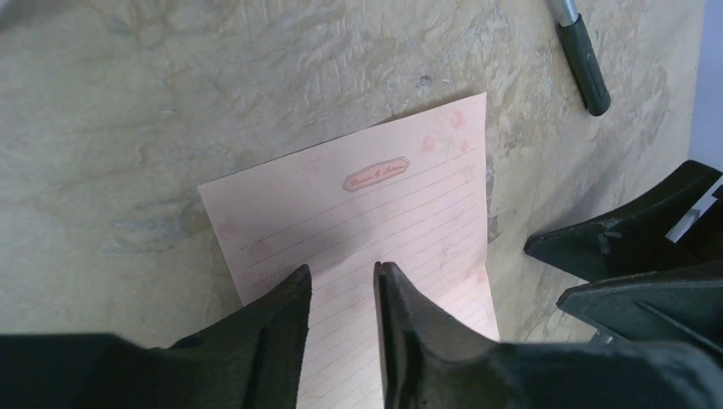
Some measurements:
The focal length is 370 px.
> depth from camera for the surface at (49,187)
In m, please.
0.096 meters
> depth from camera for the surface at (668,259)
In m, please.
0.239 meters
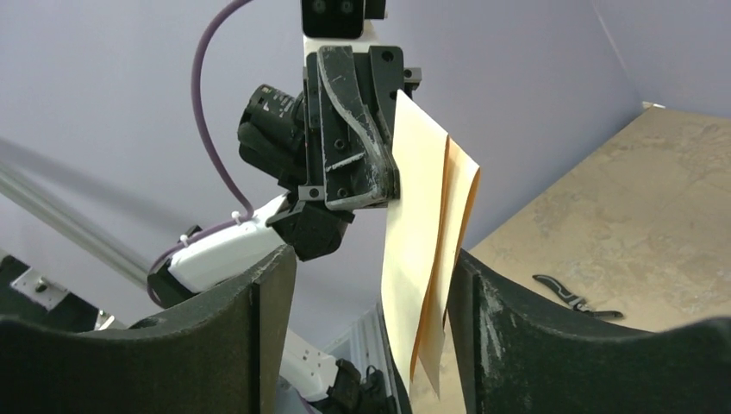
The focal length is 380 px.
> depth from camera for the surface at (16,178)
In m, please.
0.721 meters
> depth from camera for the surface at (609,364)
In m, please.
0.063 meters
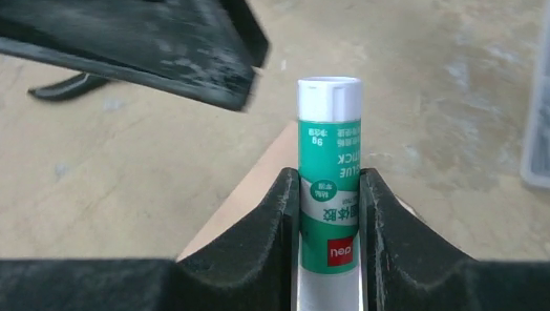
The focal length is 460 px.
> depth from camera for the surface at (303,13)
In m, please.
0.380 meters
> depth from camera for the surface at (42,100)
In m, please.
0.448 meters
